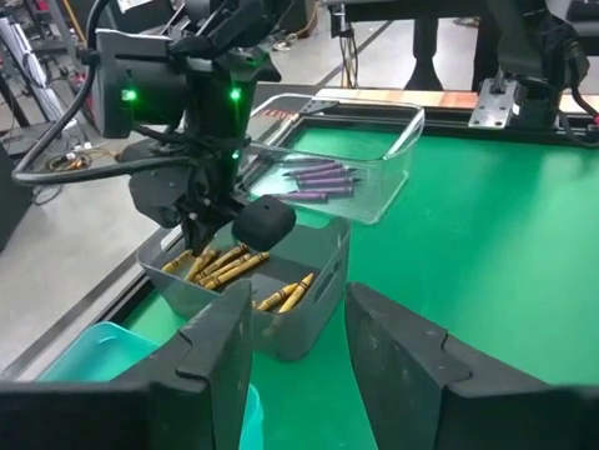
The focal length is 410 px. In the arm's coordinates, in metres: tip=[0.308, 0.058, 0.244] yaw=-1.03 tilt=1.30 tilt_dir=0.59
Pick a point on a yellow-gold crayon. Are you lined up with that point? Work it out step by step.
Yellow-gold crayon: at (286, 291)
Going straight down, the gripper lands: below the picture
Offset right in the picture ≈ -0.023 m
Offset up in the picture ≈ 0.236 m
Picture right, in the arm's axes = (cos(yaw), sin(yaw)) = (cos(-1.03), sin(-1.03)) = (0.515, -0.857)
Picture up, in the arm's axes = (-sin(yaw), cos(yaw)) = (0.857, 0.515)
Move = offset right × picture right + offset up × picture up = -0.023 × (0.515, -0.857) + 0.236 × (0.857, 0.515) = (0.190, 0.141) m
Target = tip + move = (0.308, 0.058) + (0.190, 0.141) = (0.498, 0.199) m
Distance to move = √(0.190² + 0.141²) = 0.237 m
Lined up (within 0.02 m)? 0.237 ≥ 0.02, so no
